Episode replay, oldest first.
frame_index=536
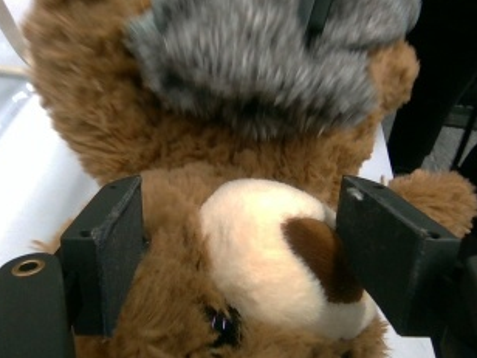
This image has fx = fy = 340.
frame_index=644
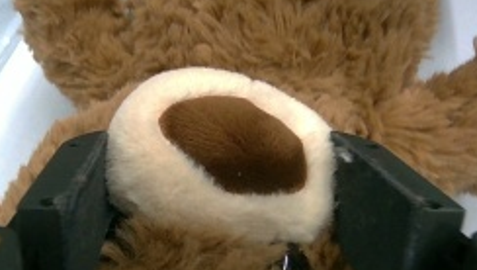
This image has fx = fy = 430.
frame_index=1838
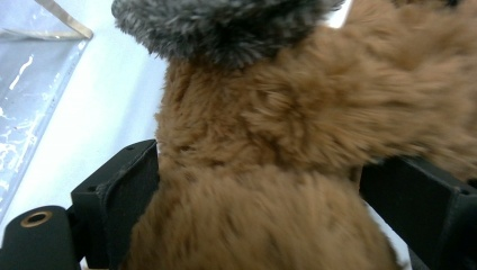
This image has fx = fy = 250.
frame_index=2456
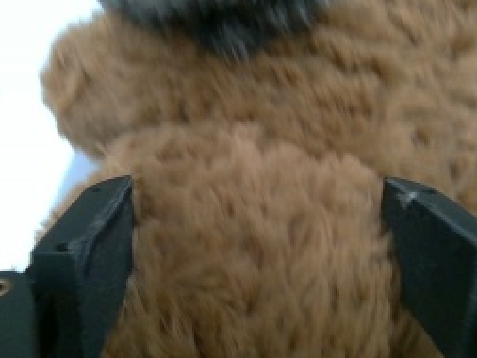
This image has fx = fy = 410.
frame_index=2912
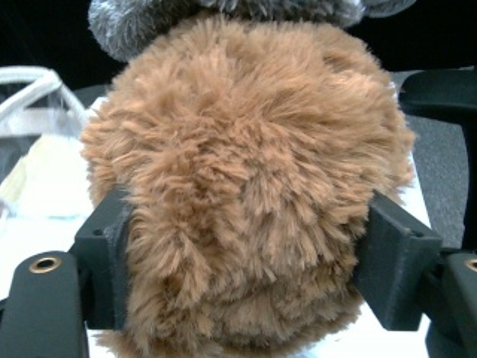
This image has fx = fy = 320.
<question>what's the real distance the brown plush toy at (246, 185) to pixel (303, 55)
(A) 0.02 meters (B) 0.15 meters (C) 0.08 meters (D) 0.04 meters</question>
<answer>D</answer>
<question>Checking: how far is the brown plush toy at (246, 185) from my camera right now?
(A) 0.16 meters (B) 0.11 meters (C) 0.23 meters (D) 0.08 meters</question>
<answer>D</answer>
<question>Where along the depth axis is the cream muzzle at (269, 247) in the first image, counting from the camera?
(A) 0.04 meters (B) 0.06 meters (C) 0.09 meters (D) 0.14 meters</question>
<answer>C</answer>
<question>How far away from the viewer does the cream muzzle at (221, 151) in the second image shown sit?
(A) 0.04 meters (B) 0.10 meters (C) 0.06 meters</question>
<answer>B</answer>
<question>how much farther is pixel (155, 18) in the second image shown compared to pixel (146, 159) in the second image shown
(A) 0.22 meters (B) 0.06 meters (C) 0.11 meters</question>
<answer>B</answer>
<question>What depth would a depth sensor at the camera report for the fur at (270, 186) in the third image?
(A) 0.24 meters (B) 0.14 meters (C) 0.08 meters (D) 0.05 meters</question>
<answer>C</answer>
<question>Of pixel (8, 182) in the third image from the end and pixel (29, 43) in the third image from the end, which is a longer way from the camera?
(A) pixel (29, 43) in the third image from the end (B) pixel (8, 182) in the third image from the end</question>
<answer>A</answer>
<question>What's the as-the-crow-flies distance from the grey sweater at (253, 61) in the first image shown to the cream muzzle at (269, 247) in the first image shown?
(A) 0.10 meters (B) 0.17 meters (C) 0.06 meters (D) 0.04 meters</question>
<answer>C</answer>
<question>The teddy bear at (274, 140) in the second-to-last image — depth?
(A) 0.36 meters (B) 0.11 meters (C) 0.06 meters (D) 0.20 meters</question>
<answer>B</answer>
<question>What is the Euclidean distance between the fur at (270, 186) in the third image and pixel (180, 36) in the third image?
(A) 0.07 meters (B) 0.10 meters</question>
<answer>A</answer>
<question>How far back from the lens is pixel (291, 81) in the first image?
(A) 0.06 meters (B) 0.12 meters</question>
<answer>B</answer>
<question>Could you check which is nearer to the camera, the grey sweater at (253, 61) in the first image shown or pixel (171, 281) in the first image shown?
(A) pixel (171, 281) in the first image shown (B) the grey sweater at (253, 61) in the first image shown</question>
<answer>A</answer>
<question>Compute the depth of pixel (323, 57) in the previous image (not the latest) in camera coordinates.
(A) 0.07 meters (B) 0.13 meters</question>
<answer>B</answer>
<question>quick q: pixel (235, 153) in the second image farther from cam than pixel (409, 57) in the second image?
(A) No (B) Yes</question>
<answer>A</answer>
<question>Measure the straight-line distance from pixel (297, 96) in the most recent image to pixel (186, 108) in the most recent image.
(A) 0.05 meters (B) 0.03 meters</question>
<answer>B</answer>
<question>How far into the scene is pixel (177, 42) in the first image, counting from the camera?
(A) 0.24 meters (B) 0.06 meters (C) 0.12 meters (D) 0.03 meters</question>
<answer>C</answer>
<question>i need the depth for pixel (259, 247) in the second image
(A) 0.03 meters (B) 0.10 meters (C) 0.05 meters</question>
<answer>B</answer>
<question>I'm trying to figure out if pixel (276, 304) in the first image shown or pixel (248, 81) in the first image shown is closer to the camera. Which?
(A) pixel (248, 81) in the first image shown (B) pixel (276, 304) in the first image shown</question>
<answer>B</answer>
